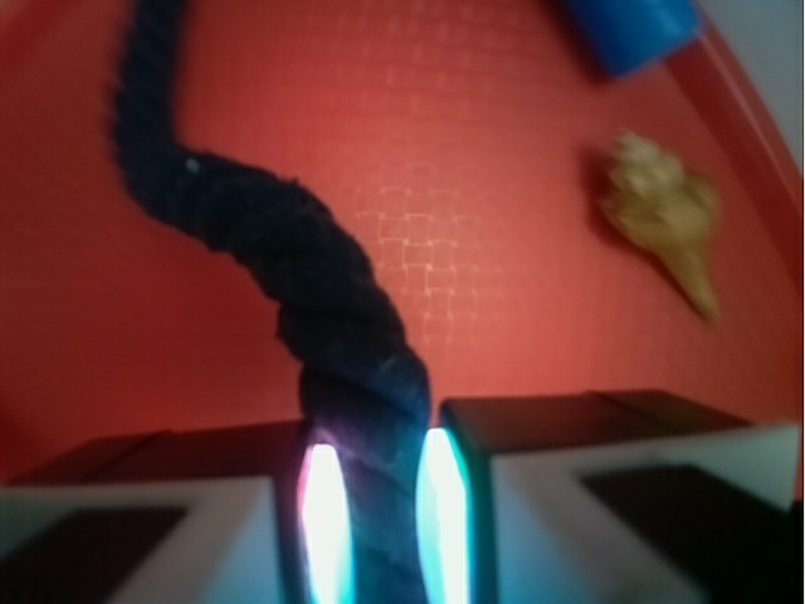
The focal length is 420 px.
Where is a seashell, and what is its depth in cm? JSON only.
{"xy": [666, 213], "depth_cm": 12.0}
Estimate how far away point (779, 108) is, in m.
0.147
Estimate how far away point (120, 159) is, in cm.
12.0
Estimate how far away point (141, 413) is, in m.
0.131
